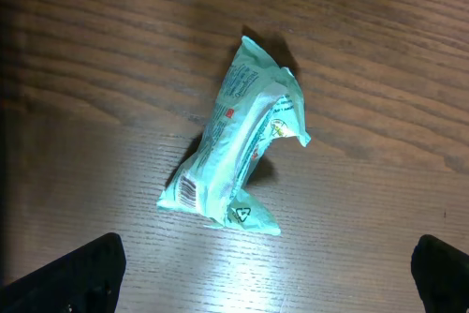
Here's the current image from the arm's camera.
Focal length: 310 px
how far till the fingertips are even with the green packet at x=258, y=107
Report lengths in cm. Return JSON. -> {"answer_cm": 8.9}
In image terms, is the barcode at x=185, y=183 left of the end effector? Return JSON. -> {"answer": true}
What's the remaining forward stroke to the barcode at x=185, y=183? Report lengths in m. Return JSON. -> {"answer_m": 0.083}
